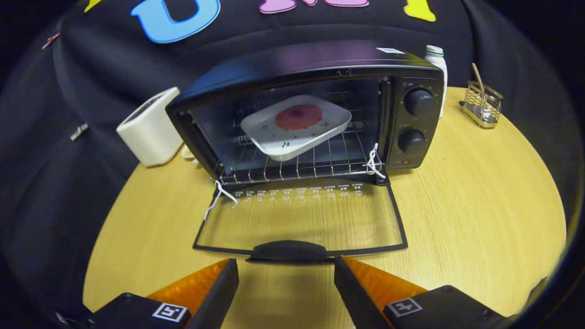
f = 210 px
Question: What depth does the camera see the spot at (194, 251) at?
[A] 25.2 cm
[B] 12.7 cm
Answer: A

Question: What's the distance from my viewpoint to the spot at (205, 178)?
[A] 79.5 cm
[B] 37.4 cm
Answer: B

Question: Which is farther out, the spot at (379, 151) or the spot at (349, 63)?
[A] the spot at (379, 151)
[B] the spot at (349, 63)
Answer: A

Question: distance from the spot at (349, 63) to the spot at (194, 251)?
[A] 34.1 cm
[B] 17.9 cm
[C] 64.9 cm
Answer: A

Question: what's the real distance the spot at (439, 262) to the spot at (273, 247)
[A] 21.0 cm
[B] 2.8 cm
[C] 10.7 cm
[D] 5.4 cm
Answer: A

Question: Find the distance between the spot at (242, 93) and the spot at (205, 178).
[A] 44.1 cm
[B] 148.4 cm
[C] 80.9 cm
[D] 24.0 cm
Answer: D

Question: Is the spot at (273, 247) in excess of 8.9 cm from the lens?
[A] Yes
[B] No
Answer: A

